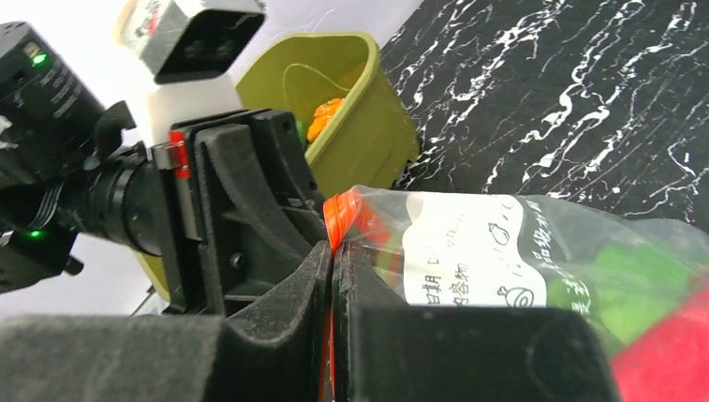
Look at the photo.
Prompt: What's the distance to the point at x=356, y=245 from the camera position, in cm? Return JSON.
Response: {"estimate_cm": 13.8}

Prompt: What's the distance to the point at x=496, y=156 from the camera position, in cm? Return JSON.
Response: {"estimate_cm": 49.4}

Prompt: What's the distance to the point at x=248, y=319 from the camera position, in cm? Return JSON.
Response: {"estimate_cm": 7.9}

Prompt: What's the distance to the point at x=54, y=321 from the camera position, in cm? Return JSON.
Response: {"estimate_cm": 3.4}

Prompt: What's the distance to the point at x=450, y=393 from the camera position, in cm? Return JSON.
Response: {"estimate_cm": 3.0}

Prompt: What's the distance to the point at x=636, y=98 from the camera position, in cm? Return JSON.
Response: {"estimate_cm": 43.0}

